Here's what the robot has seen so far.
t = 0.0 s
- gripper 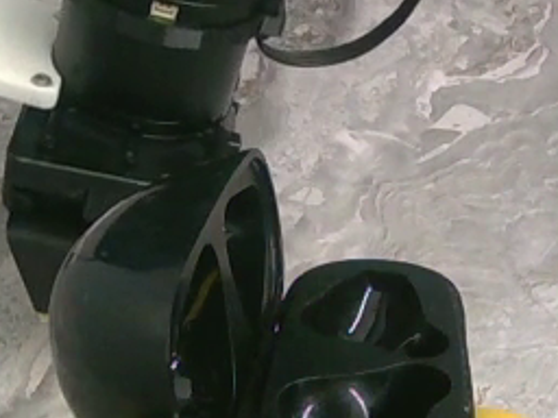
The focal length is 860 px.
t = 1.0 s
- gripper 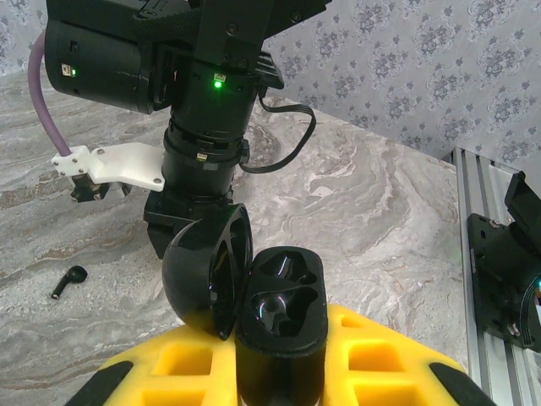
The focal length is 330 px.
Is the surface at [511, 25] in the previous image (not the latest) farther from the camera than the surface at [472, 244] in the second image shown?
Yes.
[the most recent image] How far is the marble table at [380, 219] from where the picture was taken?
45 cm.
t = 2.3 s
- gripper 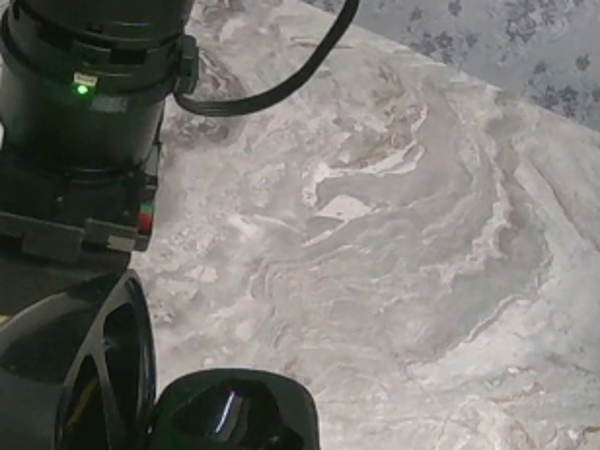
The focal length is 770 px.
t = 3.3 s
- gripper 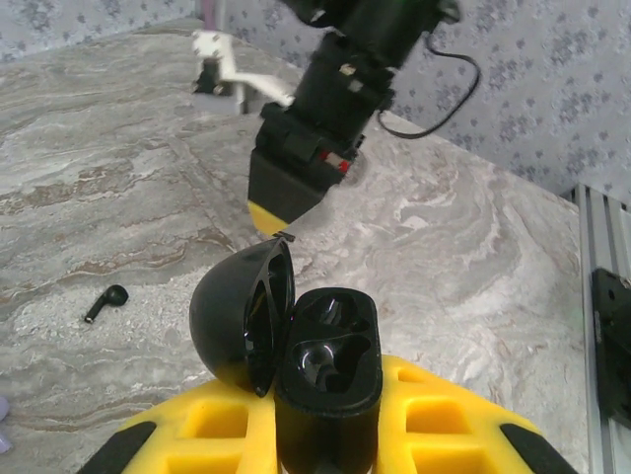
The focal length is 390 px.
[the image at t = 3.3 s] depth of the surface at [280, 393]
7 cm.
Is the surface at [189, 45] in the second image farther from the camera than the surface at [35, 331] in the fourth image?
No.
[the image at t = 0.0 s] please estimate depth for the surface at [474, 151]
44 cm.
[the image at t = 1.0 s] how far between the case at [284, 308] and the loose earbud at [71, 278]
28 cm.
